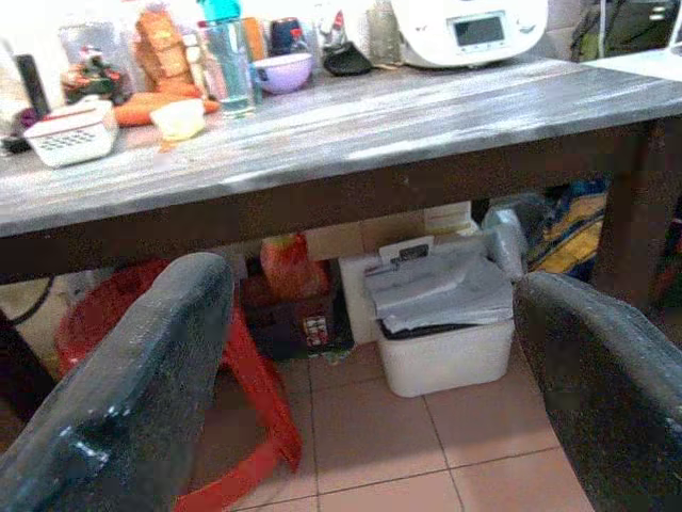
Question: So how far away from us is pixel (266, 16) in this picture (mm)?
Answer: 935 millimetres

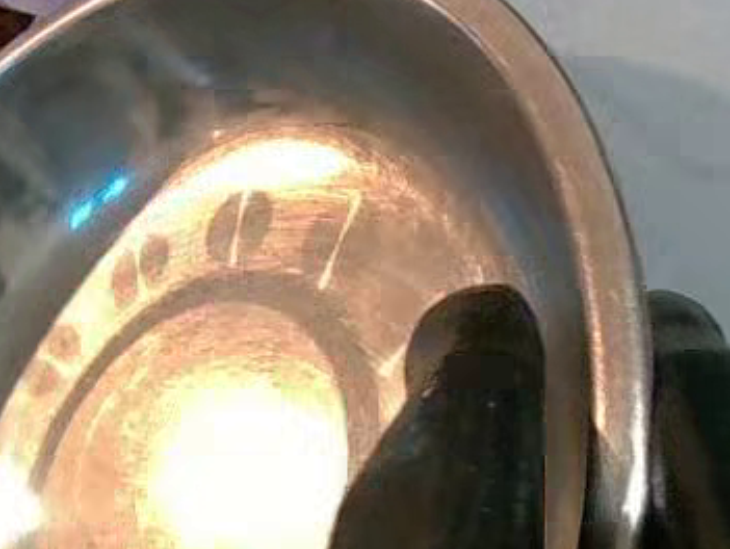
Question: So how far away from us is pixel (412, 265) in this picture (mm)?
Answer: 130 millimetres

